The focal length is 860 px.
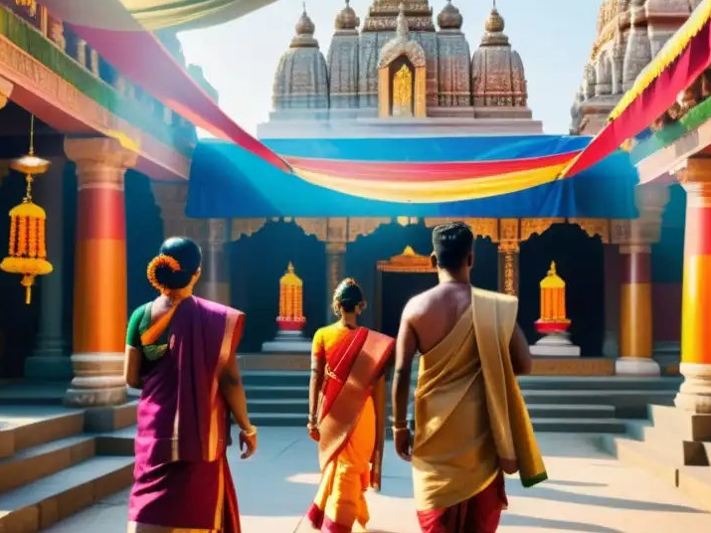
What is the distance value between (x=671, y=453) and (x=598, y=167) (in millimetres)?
4176

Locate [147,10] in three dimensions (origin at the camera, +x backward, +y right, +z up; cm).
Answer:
(-479, -114, 141)

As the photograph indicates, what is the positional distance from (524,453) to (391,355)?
1461mm

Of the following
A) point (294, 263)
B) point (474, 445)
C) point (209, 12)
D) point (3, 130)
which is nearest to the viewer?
point (474, 445)

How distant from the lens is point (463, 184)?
8.77 m

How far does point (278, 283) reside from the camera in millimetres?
13620

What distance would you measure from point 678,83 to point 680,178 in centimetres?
150

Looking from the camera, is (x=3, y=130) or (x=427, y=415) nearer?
(x=427, y=415)

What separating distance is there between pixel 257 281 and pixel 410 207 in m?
3.90

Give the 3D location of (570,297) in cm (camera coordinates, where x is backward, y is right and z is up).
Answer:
(-1296, 326, -48)

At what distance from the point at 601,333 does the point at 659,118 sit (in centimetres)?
531

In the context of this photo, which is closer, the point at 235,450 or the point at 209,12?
the point at 209,12

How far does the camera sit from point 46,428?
6.48 metres

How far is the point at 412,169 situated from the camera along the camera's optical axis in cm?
876

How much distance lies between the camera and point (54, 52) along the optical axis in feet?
21.3

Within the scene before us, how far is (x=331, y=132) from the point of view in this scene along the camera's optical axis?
1570cm

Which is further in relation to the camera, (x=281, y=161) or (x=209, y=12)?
(x=281, y=161)

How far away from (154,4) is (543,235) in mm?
9141

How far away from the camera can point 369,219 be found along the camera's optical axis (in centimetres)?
1142

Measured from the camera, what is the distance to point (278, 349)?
11.6 metres

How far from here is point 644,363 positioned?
10.2m

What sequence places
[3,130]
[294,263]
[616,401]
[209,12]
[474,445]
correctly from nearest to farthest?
[474,445] < [209,12] < [3,130] < [616,401] < [294,263]

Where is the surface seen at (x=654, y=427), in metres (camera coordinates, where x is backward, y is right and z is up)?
(-8.03, 2.82, -1.51)
